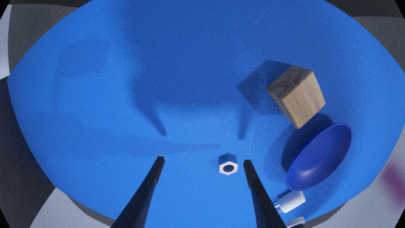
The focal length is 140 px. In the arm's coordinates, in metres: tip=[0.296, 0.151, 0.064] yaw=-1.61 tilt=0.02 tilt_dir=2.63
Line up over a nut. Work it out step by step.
Nut: pixel (229, 168)
Going straight down, the gripper lands at: (205, 143)
Gap right in the picture ≈ 0.028 m
Gap up in the picture ≈ -0.031 m
Picture right, in the arm's axes = (cos(yaw), sin(yaw)) = (cos(-1.61), sin(-1.61)) = (-0.039, -0.999)
Picture up, in the arm's axes = (-sin(yaw), cos(yaw)) = (0.999, -0.039)
Move = gap right × picture right + gap up × picture up = 0.028 × (-0.039, -0.999) + (-0.031) × (0.999, -0.039) = (-0.032, -0.027) m
Target = tip + move = (0.296, 0.151) + (-0.032, -0.027) = (0.264, 0.124) m
Length of the move = √((-0.032)² + (-0.027)²) = 0.042 m
Lined up before the move (within 0.02 m)? 0.042 ≥ 0.02, so no
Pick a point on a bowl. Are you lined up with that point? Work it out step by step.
Bowl: pixel (319, 156)
Going straight down, the gripper lands at: (205, 143)
Gap right in the picture ≈ 0.162 m
Gap up in the picture ≈ -0.024 m
Picture right, in the arm's axes = (cos(yaw), sin(yaw)) = (cos(-1.61), sin(-1.61)) = (-0.039, -0.999)
Picture up, in the arm's axes = (-sin(yaw), cos(yaw)) = (0.999, -0.039)
Move = gap right × picture right + gap up × picture up = 0.162 × (-0.039, -0.999) + (-0.024) × (0.999, -0.039) = (-0.030, -0.161) m
Target = tip + move = (0.296, 0.151) + (-0.030, -0.161) = (0.266, -0.010) m
Length of the move = √((-0.030)² + (-0.161)²) = 0.164 m
Lined up (within 0.02 m)? 0.164 ≥ 0.02, so no
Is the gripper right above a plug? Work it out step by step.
Plug: pixel (289, 201)
Going straight down, the gripper lands at: (205, 143)
Gap right in the picture ≈ 0.140 m
Gap up in the picture ≈ -0.105 m
Picture right, in the arm's axes = (cos(yaw), sin(yaw)) = (cos(-1.61), sin(-1.61)) = (-0.039, -0.999)
Picture up, in the arm's axes = (-sin(yaw), cos(yaw)) = (0.999, -0.039)
Move = gap right × picture right + gap up × picture up = 0.140 × (-0.039, -0.999) + (-0.105) × (0.999, -0.039) = (-0.110, -0.136) m
Target = tip + move = (0.296, 0.151) + (-0.110, -0.136) = (0.186, 0.015) m
Length of the move = √((-0.110)² + (-0.136)²) = 0.175 m
Lined up (within 0.02 m)? 0.175 ≥ 0.02, so no
